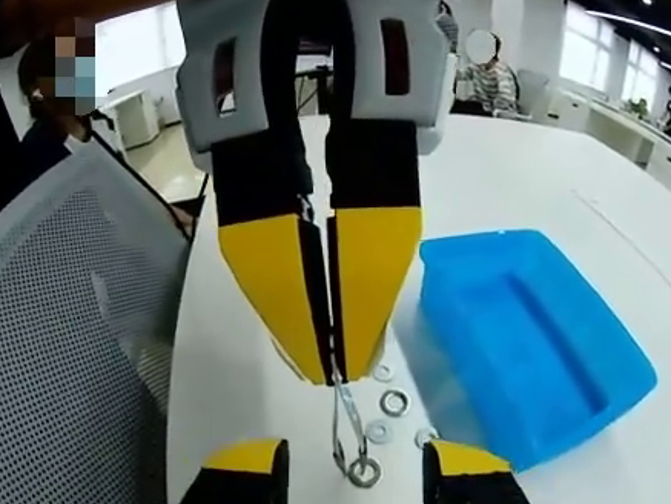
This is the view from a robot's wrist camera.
Measured in 3D, the distance from the surface at column 392, row 374 to the surface at column 102, row 308 is 0.22 m.
The segment joining the surface at column 300, row 288 and the surface at column 406, row 429 has a length of 0.14 m.
For the surface at column 102, row 308 versus the surface at column 481, row 472, closer to the camera is the surface at column 481, row 472.
From the camera, the surface at column 392, row 374 is more distant than the surface at column 406, row 429 by 0.03 m.
Of the two, the surface at column 300, row 288 and the surface at column 125, row 478, the one nearest the camera is the surface at column 300, row 288.
